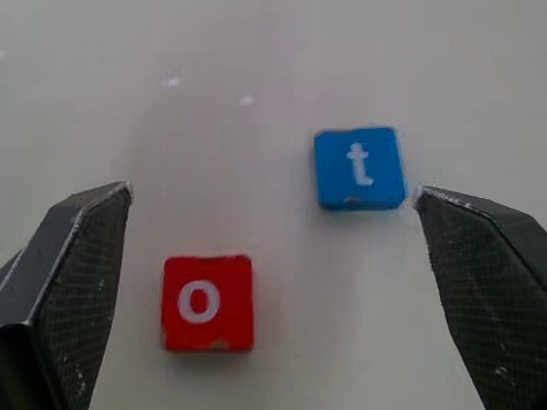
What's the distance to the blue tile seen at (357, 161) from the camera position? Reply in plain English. Measured from the camera, the blue tile seen at (357, 161) is 17.3 cm away.
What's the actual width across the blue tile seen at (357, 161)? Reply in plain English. The true width of the blue tile seen at (357, 161) is 3.2 cm.
